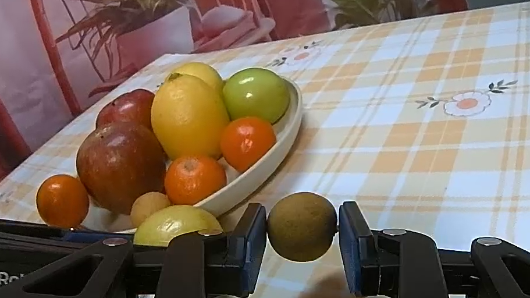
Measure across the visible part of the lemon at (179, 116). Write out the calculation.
Physical size: about 5.4 cm
Endpoints: (151, 116), (228, 116)
Size in pixels = 228 - 151 = 77 px
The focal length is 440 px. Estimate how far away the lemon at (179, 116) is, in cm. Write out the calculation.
Distance from the camera = focal length * physical size / size in pixels = 440 * 5.4 / 77 = 30.9 cm
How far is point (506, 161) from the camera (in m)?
0.205
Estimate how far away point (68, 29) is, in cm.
67.8
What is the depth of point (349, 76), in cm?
36.9
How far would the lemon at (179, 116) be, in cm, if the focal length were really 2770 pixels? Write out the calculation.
Distance from the camera = focal length * physical size / size in pixels = 2770 * 5.4 / 77 = 194.3 cm
